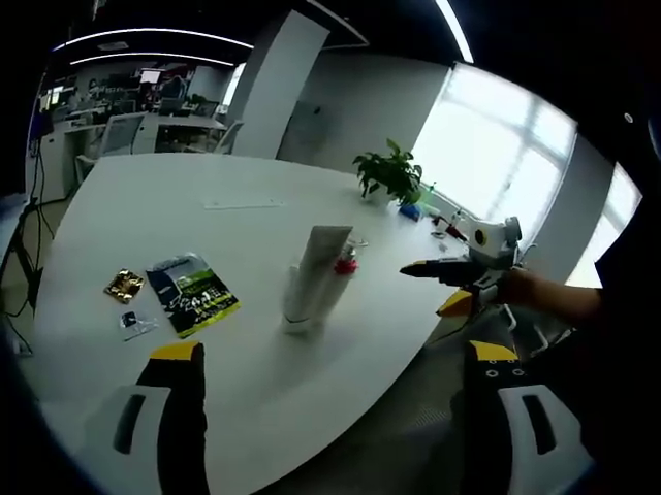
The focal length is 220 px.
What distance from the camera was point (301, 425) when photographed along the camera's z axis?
19.8 centimetres

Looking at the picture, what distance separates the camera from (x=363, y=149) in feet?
9.347

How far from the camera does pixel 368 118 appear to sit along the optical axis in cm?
269.5

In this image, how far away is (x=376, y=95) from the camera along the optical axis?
8.322ft

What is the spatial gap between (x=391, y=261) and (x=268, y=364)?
1.650ft

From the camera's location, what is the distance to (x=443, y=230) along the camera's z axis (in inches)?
49.08

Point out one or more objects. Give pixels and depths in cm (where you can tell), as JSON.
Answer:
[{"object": "white table", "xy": [155, 206], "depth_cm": 41.6}, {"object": "potted plant", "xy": [390, 173], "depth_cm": 103.5}, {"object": "red collar", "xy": [345, 264], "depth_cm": 29.2}, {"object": "tall white tube", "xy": [313, 273], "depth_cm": 25.8}, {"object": "gold packet", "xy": [124, 287]}, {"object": "dark printed sachet", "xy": [192, 294], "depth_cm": 28.8}]

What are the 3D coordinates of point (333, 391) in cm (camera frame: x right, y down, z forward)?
(-0.2, 20.1, 25.6)

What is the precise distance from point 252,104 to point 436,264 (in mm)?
2979

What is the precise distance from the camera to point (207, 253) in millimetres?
381

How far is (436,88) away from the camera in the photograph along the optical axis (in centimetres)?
200.5

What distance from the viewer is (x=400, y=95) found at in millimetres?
2335

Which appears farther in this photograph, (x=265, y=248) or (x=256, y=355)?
(x=265, y=248)

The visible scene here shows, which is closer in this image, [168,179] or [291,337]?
[291,337]

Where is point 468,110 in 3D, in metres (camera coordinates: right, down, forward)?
(1.580, -1.614, 1.849)

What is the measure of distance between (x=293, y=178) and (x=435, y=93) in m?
2.415

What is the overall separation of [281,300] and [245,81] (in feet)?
10.530

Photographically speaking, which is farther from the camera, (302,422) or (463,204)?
(463,204)
